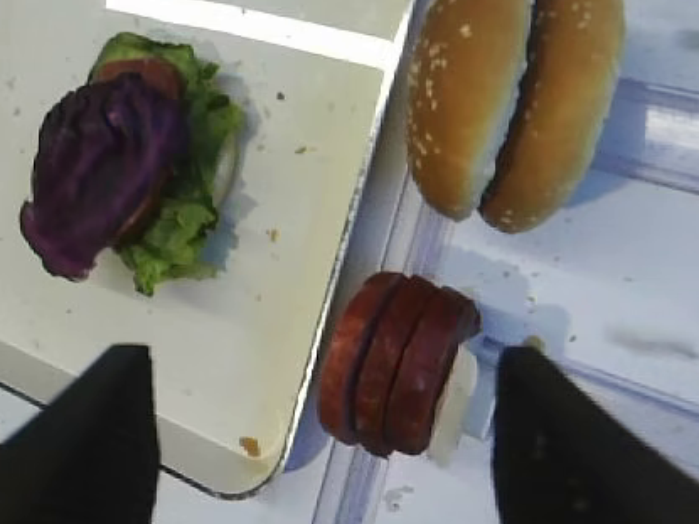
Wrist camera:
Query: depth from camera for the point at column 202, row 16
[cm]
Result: It's about 37.8 cm away.
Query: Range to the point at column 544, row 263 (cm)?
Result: Looks like 32.4 cm.
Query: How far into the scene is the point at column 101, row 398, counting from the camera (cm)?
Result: Somewhere near 10.0 cm.
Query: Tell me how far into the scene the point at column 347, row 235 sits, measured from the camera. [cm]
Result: It's about 33.0 cm away.
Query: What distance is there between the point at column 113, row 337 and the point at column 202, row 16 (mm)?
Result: 160 mm or so.
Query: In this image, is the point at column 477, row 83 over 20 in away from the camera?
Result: No.
